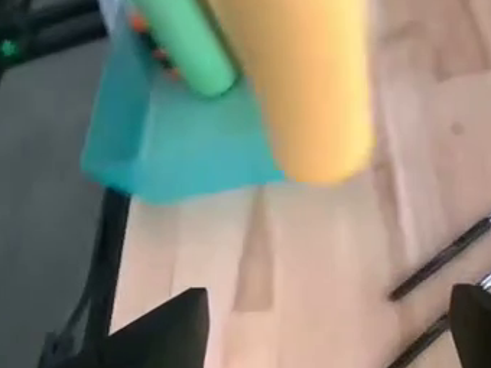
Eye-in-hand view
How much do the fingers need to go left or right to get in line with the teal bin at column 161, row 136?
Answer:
Left 137 mm
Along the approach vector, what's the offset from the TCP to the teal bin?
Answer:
344 mm
